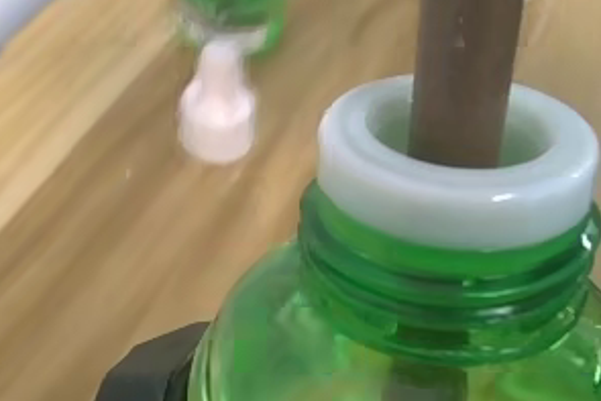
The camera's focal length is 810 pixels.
The small white cap @ (216, 106) stays put; to reach it, must the bottle @ (424, 340) move farther from the camera or closer to it?
(1) closer
(2) farther
(2)
Is a gripper opening of 2 in wide enough to fit around the small white cap @ (216, 106)?
(1) Yes
(2) No
(1)
Tell me whether the bottle @ (424, 340) needs to go down or up in the image to reach the small white cap @ (216, 106).
(1) up
(2) down
(1)
Across the image, toward the bottle @ (424, 340), which way does the small white cap @ (216, 106) need to go? Left or right?
(1) left
(2) right
(2)
